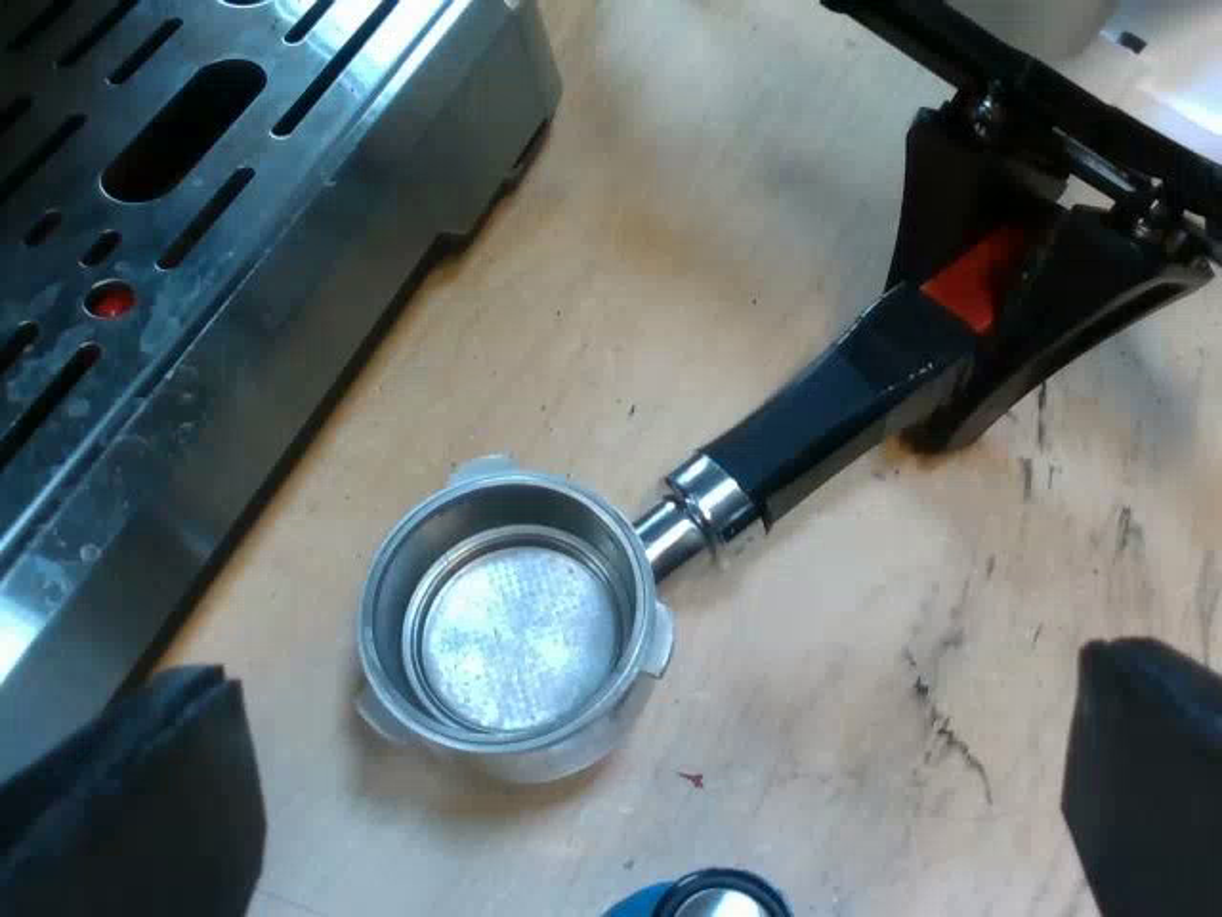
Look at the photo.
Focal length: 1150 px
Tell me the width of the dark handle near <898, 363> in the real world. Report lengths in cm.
2.4 cm or so.
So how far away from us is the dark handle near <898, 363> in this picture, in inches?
10.7 in or so.
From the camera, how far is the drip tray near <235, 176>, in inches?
The drip tray near <235, 176> sits about 11.0 in away.
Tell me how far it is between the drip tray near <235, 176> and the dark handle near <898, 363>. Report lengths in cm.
16.4 cm
